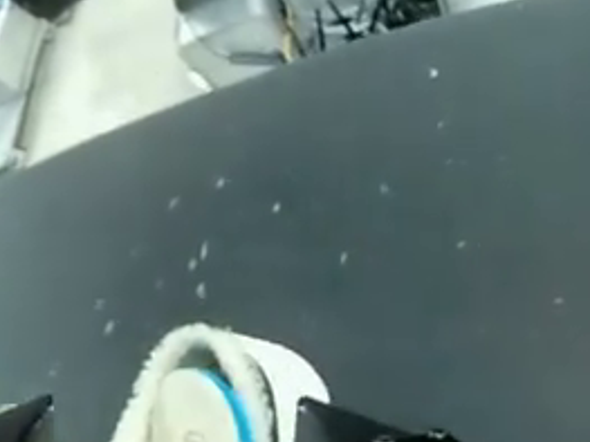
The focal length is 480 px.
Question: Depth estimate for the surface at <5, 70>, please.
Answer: It's roughly 1.577 m from the lens.

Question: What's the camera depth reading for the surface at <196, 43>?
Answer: I'd say 0.952 m.

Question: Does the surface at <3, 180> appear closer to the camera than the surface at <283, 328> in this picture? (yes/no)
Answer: no

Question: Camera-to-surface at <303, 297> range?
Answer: Roughly 0.214 m.

